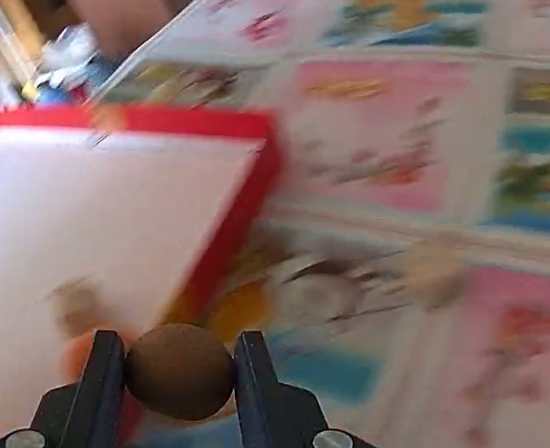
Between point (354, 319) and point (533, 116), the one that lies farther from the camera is point (533, 116).
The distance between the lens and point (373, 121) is 281 mm.
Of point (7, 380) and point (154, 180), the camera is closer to point (7, 380).
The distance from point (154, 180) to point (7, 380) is 136 mm.
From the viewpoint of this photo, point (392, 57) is 321 mm away.
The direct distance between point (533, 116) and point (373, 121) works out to 91 mm.
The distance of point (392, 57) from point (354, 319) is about 196 mm.
